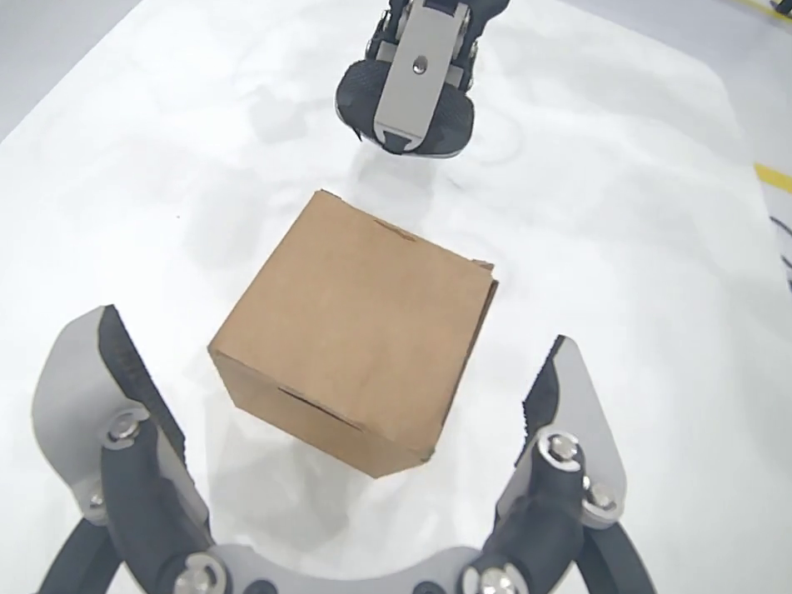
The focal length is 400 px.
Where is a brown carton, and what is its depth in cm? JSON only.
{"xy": [349, 341], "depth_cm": 13.5}
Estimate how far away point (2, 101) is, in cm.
105.9
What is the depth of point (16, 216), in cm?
22.6
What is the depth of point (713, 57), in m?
1.62
